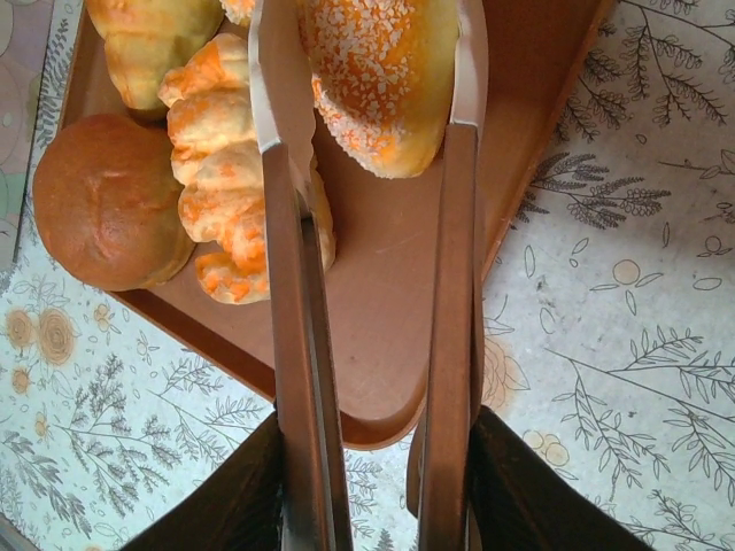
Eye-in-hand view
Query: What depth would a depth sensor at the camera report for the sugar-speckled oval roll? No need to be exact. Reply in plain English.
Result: The sugar-speckled oval roll sits about 139 mm away.
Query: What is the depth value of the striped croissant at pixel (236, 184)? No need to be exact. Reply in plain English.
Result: About 177 mm.
